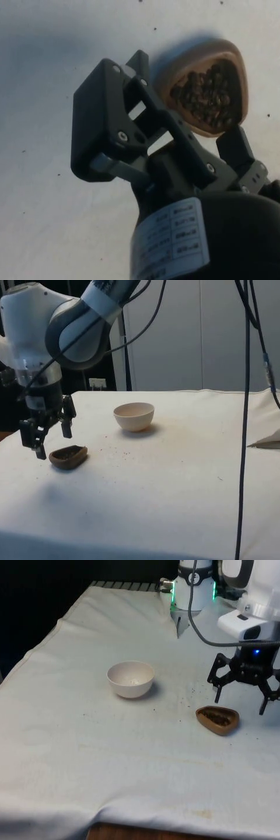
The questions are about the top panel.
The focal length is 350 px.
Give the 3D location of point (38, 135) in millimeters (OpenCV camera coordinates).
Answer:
(-92, -4, 321)

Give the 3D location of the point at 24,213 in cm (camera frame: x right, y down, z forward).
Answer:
(-12.5, 8.0, 38.5)

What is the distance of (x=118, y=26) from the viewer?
26.9cm

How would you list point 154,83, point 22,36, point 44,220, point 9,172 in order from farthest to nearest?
point 44,220, point 9,172, point 154,83, point 22,36

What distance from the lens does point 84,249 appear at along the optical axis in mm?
443

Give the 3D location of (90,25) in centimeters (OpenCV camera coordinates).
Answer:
(-3.6, -8.5, 26.5)

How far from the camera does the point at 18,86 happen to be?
0.287 metres

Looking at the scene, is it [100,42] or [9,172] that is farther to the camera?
[9,172]

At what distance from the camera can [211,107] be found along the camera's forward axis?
12.38 inches

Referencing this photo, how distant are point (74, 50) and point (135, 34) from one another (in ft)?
0.160

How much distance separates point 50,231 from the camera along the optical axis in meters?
0.410

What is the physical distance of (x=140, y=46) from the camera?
281mm

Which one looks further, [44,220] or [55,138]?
[44,220]

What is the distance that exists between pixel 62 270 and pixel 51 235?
0.253ft

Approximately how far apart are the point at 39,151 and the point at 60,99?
0.202ft

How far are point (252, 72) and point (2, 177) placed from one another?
252 mm

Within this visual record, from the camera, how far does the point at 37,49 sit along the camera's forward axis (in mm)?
270

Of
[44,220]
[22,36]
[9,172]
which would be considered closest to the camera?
[22,36]

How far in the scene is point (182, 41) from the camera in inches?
11.16

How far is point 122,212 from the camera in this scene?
40.7 centimetres

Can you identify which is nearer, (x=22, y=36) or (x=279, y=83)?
(x=22, y=36)

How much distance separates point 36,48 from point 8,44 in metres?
0.020

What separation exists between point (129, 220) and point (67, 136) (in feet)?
0.483
